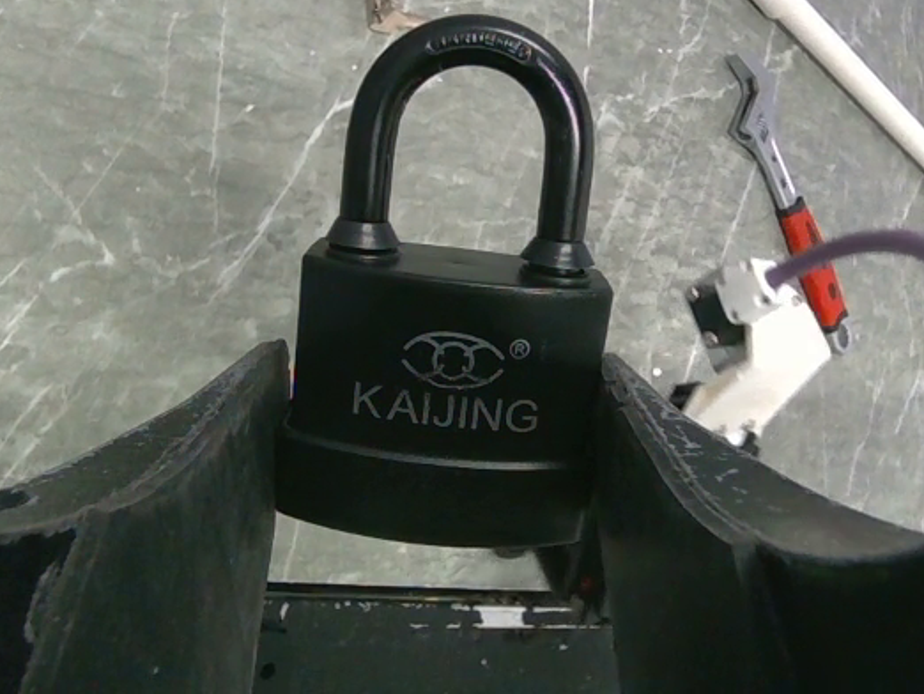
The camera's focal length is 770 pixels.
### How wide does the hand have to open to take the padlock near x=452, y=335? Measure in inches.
2.0

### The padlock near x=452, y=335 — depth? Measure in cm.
12.3

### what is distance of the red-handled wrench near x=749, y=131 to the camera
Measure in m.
0.573

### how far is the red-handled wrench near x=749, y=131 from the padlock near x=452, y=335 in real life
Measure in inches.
20.0

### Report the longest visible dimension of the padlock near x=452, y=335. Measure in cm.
8.6

